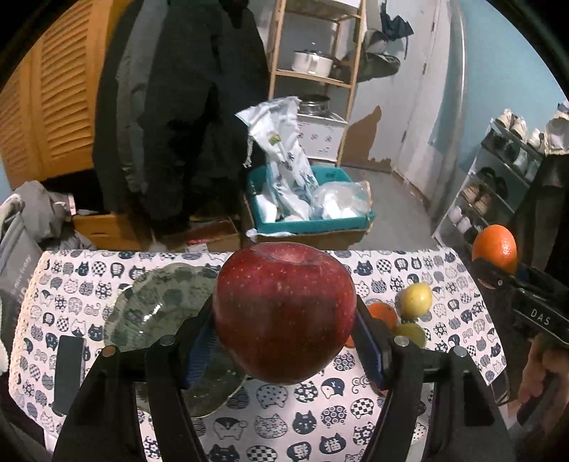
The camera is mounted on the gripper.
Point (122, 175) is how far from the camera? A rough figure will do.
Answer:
46 centimeters.
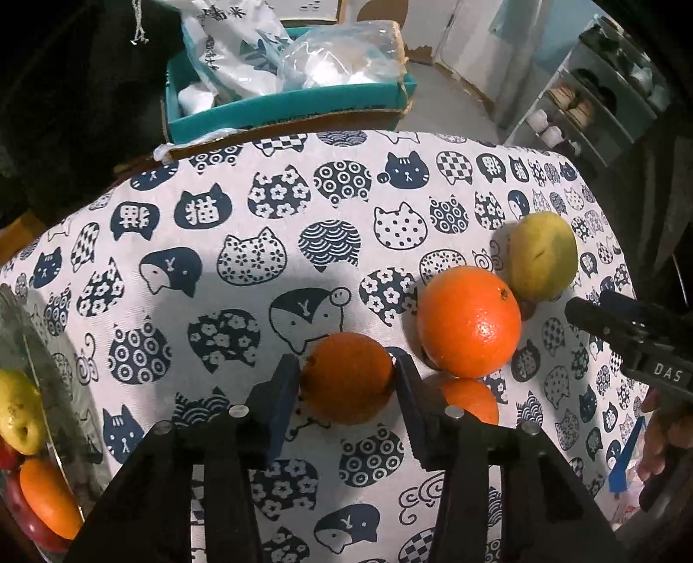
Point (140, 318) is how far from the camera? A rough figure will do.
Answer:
11 centimeters.
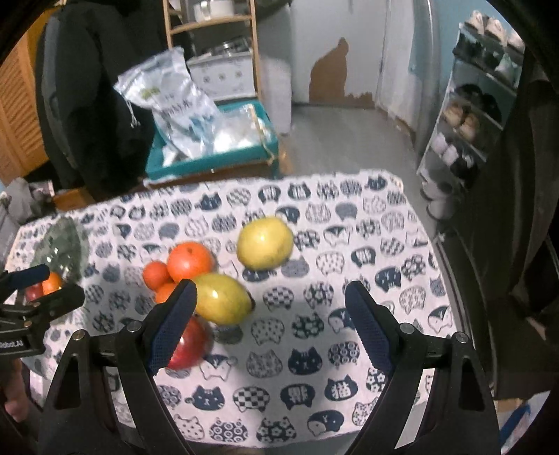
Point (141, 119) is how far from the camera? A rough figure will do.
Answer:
50 centimeters.
